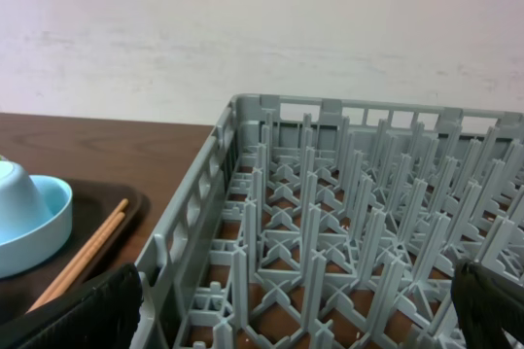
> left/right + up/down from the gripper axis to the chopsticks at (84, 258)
0.198 m to the left and 0.127 m down
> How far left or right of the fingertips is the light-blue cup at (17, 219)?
0.239 m to the left
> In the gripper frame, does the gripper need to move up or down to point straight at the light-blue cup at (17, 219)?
down
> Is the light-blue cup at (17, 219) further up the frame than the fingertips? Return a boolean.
true
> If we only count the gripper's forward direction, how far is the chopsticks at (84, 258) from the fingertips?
0.165 m
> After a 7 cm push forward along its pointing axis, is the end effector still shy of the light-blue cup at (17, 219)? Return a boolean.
true
